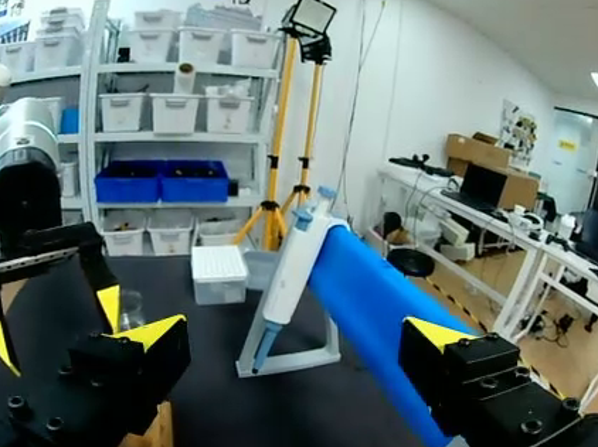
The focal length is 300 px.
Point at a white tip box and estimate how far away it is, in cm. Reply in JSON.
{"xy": [217, 275], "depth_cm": 54.0}
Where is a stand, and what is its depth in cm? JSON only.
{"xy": [332, 345], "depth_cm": 43.3}
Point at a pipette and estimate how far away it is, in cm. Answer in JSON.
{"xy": [294, 259], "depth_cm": 27.6}
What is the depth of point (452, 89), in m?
2.805
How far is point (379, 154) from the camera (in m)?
2.759
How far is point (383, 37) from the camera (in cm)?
234.6
